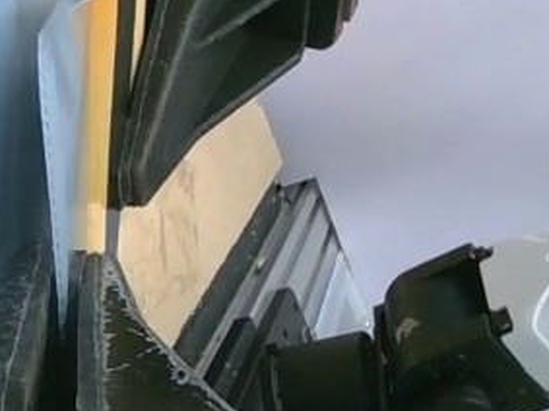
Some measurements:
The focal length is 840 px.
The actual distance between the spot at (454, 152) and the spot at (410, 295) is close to 29.9 cm.
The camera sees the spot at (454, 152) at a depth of 75.2 cm.
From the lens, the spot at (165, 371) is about 9.1 cm away.
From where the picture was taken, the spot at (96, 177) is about 16.5 cm away.
